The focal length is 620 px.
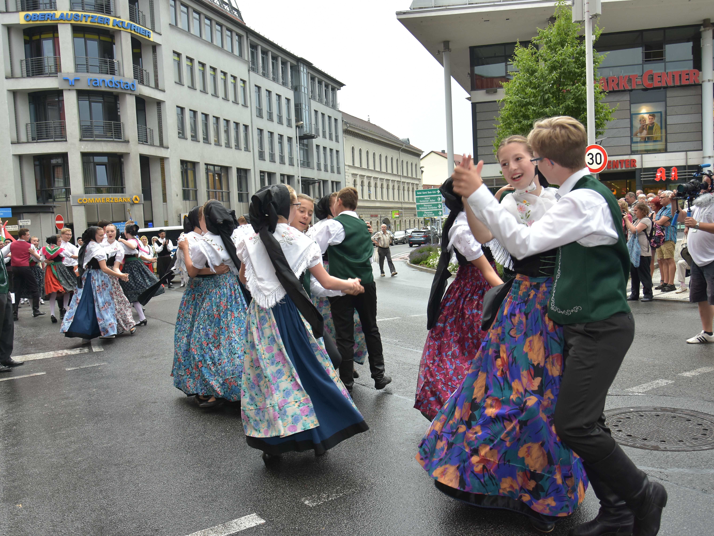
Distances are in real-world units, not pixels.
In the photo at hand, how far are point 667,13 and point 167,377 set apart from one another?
3206cm

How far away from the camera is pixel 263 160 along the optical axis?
52.4 m

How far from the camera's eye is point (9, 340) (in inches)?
311

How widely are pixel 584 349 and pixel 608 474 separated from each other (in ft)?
1.81

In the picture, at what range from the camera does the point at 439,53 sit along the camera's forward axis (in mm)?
32648

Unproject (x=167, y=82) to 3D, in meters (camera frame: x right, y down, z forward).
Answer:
(-12.30, -12.03, 40.09)

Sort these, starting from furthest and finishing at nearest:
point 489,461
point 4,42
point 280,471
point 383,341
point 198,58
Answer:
point 198,58, point 4,42, point 383,341, point 280,471, point 489,461

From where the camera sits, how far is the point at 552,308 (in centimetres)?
269

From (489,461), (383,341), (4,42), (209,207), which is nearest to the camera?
(489,461)

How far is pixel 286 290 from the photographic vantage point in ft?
12.9

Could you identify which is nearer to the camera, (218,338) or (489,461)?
(489,461)

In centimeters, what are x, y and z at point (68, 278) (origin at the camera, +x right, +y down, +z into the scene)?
(-666, 24, 1425)

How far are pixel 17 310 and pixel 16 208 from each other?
23729 mm

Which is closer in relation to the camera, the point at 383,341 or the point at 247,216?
the point at 247,216

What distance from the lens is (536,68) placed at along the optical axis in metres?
21.1

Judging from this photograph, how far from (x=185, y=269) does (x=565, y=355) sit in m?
4.15

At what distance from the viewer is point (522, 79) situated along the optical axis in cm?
2145

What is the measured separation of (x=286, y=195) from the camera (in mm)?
4111

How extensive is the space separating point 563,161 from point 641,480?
4.66 feet

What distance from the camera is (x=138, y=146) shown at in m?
37.7

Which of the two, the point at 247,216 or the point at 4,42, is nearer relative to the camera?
the point at 247,216

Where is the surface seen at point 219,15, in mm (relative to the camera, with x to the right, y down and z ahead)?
(-10307, -18974, 46448)

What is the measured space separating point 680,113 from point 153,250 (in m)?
28.2
